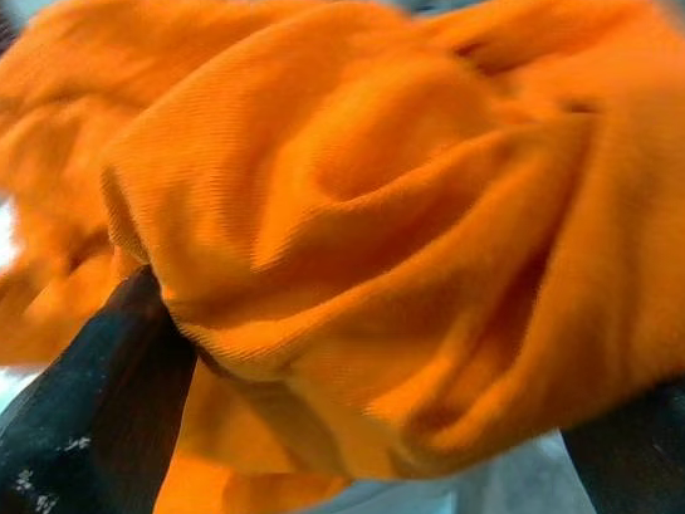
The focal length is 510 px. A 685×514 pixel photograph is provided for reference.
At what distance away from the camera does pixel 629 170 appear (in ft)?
0.202

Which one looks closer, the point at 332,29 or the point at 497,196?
the point at 497,196

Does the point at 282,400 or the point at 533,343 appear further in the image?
the point at 282,400

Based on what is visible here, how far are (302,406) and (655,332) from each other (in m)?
0.051

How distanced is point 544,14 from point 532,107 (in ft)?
0.076

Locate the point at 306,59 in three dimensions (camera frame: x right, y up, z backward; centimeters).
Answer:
(-0.6, 3.1, -8.1)

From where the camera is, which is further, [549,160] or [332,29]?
[332,29]

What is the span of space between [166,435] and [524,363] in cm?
5.6

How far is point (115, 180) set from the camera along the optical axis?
7.6 cm

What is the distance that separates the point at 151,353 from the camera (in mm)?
70

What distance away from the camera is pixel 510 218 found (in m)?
0.062

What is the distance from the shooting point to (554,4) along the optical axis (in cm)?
8.6

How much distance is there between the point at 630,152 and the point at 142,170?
2.47 inches

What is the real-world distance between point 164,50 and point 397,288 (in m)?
0.079

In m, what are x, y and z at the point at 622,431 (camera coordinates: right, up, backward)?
(0.037, -0.023, -0.067)

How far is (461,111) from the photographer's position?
2.99 inches

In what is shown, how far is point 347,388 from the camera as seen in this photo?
67 millimetres

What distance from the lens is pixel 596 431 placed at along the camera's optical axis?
0.072 m

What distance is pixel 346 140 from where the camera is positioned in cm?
7.1

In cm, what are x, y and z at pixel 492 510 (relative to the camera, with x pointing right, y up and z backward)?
(23.2, -39.5, -79.2)

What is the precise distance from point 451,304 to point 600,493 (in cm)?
3.9
